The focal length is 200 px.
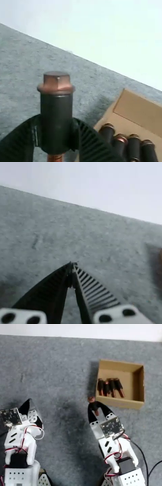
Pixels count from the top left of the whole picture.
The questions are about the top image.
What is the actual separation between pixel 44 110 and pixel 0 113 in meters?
0.182

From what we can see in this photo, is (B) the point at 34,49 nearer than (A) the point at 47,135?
No

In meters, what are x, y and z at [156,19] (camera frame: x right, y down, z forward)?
(0.147, -0.120, 0.404)

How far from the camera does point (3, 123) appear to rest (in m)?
0.260

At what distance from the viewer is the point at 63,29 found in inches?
18.90

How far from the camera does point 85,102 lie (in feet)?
1.144

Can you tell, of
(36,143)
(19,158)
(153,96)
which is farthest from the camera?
(153,96)

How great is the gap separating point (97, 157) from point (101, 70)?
0.378m

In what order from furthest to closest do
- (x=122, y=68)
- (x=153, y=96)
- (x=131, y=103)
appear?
(x=122, y=68), (x=153, y=96), (x=131, y=103)

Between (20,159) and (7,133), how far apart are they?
7.03 inches

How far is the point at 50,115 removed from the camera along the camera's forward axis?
0.116m

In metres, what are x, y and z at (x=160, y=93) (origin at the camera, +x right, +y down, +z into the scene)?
(0.171, 0.027, 0.449)

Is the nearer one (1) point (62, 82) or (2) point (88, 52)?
(1) point (62, 82)

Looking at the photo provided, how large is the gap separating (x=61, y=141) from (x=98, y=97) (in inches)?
10.14

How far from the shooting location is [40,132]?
0.384ft

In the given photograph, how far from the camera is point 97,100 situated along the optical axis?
0.362 metres

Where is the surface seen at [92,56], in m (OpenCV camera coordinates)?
(0.028, -0.058, 0.483)

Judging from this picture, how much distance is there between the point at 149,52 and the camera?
1.427ft

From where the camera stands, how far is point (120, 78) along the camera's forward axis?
1.501 feet

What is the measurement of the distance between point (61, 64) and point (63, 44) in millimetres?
84

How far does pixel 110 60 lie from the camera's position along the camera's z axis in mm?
472

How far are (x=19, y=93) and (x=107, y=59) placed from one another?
0.235 meters

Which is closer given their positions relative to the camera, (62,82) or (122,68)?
(62,82)
